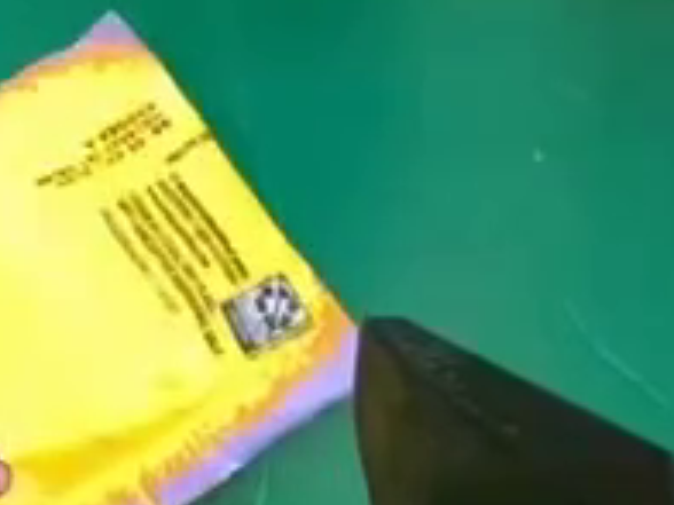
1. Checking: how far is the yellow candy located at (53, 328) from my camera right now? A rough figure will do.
0.17 m
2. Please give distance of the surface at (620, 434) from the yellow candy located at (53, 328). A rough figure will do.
0.10 m
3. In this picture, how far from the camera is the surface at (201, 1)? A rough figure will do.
0.21 m
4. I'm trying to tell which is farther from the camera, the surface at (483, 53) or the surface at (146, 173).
The surface at (483, 53)
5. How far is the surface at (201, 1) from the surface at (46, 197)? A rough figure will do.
0.05 m
